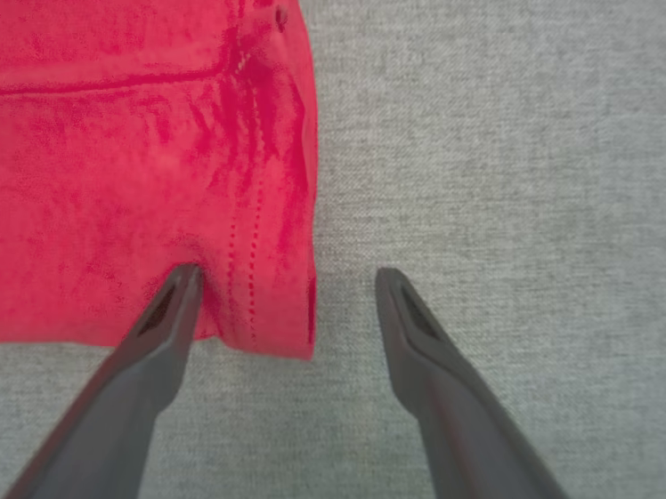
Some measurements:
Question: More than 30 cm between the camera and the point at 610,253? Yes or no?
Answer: no

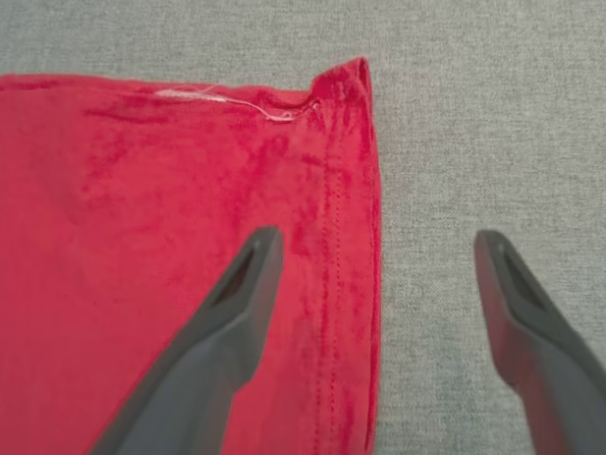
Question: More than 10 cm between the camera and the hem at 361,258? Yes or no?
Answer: yes

